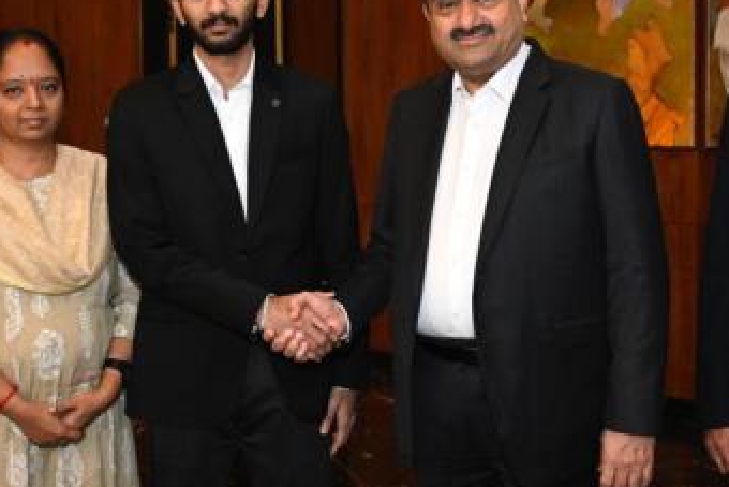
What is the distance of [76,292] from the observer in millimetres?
2946

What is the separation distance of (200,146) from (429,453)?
0.79 meters

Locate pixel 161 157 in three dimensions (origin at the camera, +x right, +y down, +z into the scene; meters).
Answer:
(-0.42, -0.18, 2.78)

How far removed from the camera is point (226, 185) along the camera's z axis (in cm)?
278

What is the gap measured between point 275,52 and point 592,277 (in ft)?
26.5

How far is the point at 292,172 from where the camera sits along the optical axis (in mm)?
2814

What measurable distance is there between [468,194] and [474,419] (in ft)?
1.38

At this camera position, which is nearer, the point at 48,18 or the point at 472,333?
the point at 472,333

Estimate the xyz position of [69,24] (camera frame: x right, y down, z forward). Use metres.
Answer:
(-2.14, -1.59, 9.70)

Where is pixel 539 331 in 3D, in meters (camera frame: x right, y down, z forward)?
(0.32, 0.16, 2.41)

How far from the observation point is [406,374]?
256 centimetres

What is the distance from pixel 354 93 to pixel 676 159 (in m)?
2.15

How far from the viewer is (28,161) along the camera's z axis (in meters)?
2.95

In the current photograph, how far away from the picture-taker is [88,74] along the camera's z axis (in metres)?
9.51

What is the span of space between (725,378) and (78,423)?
136 centimetres

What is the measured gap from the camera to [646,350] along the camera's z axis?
2.38 metres

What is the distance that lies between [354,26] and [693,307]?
259 centimetres

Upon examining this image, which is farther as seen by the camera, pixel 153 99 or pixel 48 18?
pixel 48 18

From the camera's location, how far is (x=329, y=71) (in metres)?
12.4

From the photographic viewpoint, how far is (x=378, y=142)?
732 centimetres

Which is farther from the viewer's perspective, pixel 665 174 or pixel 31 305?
pixel 665 174

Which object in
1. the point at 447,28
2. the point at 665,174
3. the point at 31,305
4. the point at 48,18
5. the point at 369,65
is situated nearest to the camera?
the point at 447,28

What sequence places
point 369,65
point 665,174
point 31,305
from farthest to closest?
point 369,65 > point 665,174 > point 31,305
